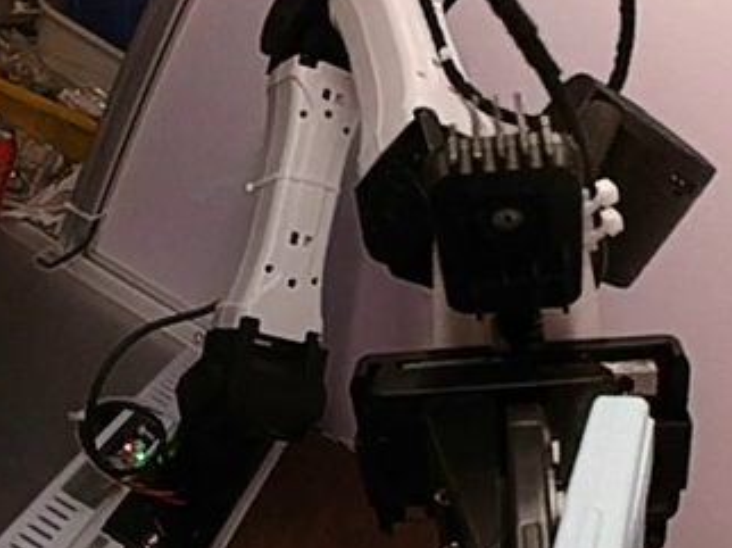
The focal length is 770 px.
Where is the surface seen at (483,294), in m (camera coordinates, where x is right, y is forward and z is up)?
(0.030, 0.195, -0.005)

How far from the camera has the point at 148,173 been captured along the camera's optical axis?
743 mm

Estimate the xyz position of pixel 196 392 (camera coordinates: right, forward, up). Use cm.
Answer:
(-11.3, 50.3, -7.7)

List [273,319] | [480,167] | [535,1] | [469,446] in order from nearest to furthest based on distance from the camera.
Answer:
1. [480,167]
2. [469,446]
3. [273,319]
4. [535,1]

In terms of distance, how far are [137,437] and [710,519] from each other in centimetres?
57.3

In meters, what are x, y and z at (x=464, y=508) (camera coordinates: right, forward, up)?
(0.025, 0.186, -0.058)

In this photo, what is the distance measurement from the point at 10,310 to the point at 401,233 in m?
0.444

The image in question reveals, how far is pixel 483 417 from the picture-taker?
203 millimetres

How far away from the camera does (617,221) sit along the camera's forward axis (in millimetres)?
262

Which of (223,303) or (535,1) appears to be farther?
(535,1)

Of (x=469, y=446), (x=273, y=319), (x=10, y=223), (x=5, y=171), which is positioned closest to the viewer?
(x=469, y=446)

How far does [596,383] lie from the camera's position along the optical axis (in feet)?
0.675

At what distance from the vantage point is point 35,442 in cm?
52.0

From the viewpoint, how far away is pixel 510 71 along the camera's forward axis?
25.12 inches

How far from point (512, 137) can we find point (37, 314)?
578mm

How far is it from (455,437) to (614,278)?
0.112 metres

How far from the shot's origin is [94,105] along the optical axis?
2.838ft

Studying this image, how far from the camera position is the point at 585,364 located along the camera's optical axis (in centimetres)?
21.6

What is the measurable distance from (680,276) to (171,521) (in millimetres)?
480

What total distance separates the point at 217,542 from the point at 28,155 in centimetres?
50.9

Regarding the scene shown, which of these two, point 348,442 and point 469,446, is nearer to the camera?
point 469,446

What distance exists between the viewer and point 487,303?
19.7cm

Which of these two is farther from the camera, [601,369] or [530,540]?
[601,369]
